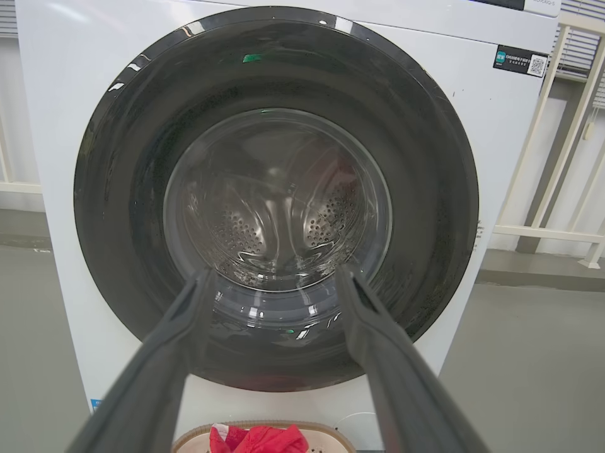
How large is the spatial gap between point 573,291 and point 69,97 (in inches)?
69.81

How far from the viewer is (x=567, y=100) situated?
3.875 ft

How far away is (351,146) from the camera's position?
13.60 inches

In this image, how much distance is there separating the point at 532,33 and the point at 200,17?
35.0 cm

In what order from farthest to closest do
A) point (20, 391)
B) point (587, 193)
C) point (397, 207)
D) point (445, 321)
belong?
point (587, 193) > point (20, 391) > point (445, 321) > point (397, 207)

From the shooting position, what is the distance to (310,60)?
0.939 ft

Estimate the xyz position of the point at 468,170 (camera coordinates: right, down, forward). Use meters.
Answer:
(0.174, -0.058, 0.328)

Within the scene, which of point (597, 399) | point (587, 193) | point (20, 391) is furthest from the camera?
point (587, 193)

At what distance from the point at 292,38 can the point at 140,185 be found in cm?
22.0

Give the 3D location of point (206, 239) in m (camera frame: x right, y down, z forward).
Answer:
(-0.127, 0.018, 0.401)

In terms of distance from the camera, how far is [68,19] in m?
0.27

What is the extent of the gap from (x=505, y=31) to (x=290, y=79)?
24.1 cm

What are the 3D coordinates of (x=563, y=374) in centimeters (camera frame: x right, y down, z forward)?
(70.9, 40.3, 84.5)

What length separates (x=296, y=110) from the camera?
322 millimetres

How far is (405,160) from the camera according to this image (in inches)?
13.17

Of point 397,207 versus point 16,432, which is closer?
point 397,207

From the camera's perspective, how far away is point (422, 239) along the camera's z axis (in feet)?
1.20

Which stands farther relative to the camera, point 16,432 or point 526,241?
point 526,241

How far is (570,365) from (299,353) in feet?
3.04

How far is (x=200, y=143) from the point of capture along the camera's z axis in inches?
13.22

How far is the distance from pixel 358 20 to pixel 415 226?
22.9 centimetres

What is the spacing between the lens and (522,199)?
1.35 meters

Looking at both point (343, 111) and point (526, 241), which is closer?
point (343, 111)
